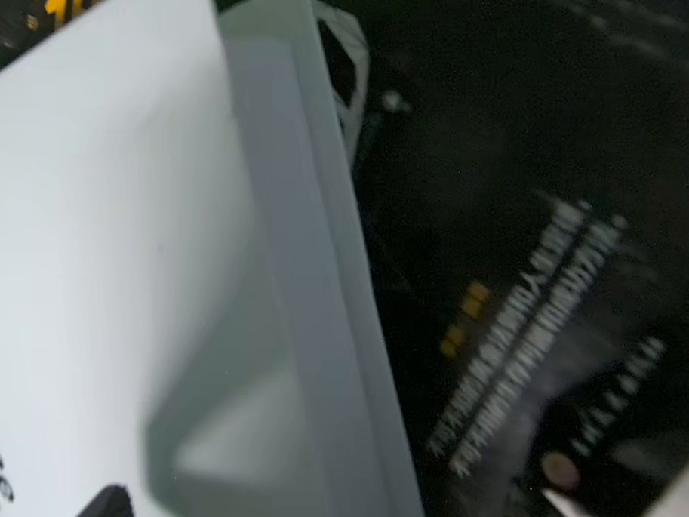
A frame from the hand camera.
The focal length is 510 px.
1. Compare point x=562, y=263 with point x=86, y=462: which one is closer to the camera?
Point x=562, y=263
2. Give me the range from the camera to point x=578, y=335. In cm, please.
10.0 cm
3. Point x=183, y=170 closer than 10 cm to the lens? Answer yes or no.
Yes
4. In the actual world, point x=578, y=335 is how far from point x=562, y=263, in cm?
1.3 cm
